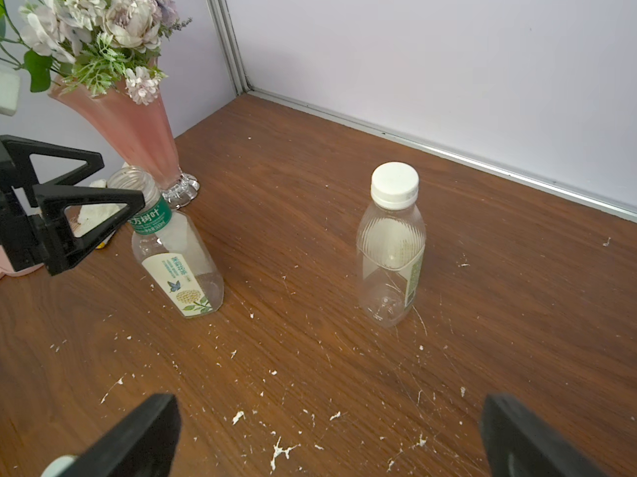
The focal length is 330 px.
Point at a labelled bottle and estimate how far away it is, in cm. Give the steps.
Location: (393, 234)
Endpoints: (356, 239), (424, 248)
Apparent span = √((424 - 356)² + (248 - 239)²) = 69 px
Real span ≈ 6.8 cm
Distance = focal length × real span / apparent span = 330 × 6.8 / 69 = 32.5 cm
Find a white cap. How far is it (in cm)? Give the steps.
Location: (393, 177)
Endpoints: (392, 210), (396, 162)
Apparent span = √((396 - 392)² + (210 - 162)²) = 48 px
Real span ≈ 4.3 cm
Distance = focal length × real span / apparent span = 330 × 4.3 / 48 = 29.6 cm
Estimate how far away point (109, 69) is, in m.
0.398
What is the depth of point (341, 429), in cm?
34.7
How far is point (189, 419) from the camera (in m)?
0.370
